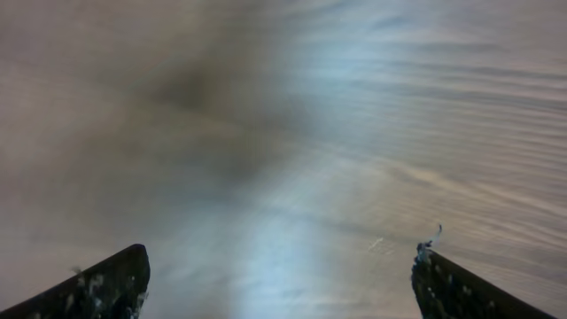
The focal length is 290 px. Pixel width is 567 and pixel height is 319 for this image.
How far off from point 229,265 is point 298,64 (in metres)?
0.209

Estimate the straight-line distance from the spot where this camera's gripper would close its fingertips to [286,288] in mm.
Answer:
236

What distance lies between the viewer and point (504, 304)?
2.38 inches

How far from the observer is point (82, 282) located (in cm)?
6.6

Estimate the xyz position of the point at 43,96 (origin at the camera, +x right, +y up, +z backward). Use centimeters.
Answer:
(-20.6, 5.5, -24.3)

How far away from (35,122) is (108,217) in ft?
0.340

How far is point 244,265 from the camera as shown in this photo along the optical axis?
0.976ft

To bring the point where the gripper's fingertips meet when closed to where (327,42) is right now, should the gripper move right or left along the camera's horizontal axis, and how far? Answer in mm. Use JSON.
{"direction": "right", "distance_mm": 37}

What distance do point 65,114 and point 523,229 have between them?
460mm

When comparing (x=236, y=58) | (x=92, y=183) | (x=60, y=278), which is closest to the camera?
(x=236, y=58)

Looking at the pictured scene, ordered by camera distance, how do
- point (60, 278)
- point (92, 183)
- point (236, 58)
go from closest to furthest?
point (236, 58) < point (92, 183) < point (60, 278)

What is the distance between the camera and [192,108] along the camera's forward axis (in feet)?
0.827

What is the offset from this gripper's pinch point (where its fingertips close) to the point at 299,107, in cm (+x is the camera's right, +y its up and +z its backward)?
(1.5, 8.0, -16.1)

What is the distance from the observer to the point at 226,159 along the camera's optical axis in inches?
10.46

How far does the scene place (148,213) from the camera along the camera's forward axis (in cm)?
27.7

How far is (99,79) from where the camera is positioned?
0.794 feet

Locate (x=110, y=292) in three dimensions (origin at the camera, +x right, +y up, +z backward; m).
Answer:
(-0.046, -0.035, -0.075)

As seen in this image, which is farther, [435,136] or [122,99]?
[435,136]

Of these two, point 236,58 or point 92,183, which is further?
point 92,183

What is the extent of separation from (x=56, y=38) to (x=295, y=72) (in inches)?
7.77

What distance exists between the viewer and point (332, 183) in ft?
0.909

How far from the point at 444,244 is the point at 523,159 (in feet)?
0.368

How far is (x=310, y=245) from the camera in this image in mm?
295

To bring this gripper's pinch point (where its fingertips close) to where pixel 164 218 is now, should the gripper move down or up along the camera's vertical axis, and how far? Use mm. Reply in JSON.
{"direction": "down", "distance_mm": 23}

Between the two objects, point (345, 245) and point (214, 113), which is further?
point (345, 245)

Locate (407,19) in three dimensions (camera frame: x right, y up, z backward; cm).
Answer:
(10.3, 11.8, -23.9)

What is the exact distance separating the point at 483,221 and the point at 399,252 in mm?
92
